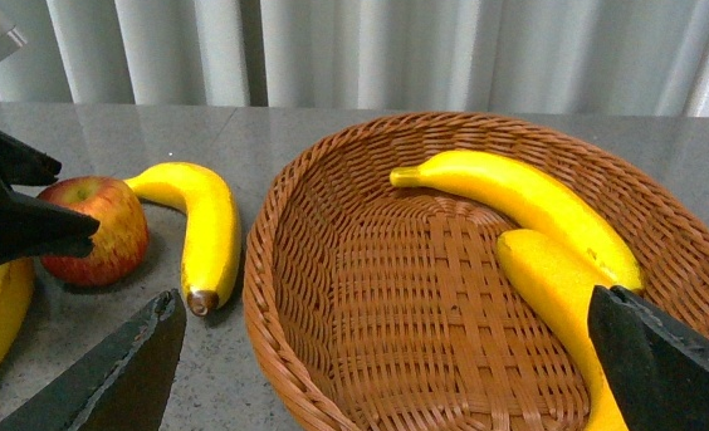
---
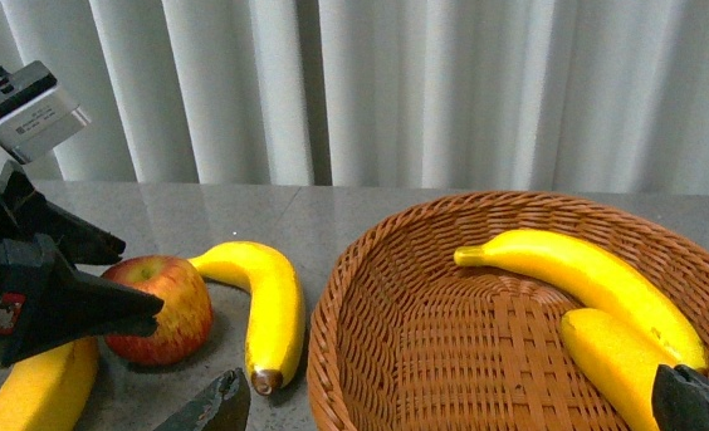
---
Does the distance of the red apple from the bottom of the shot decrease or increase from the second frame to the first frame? Increase.
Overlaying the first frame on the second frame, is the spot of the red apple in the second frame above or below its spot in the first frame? Below.
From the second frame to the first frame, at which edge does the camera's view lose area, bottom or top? Top.
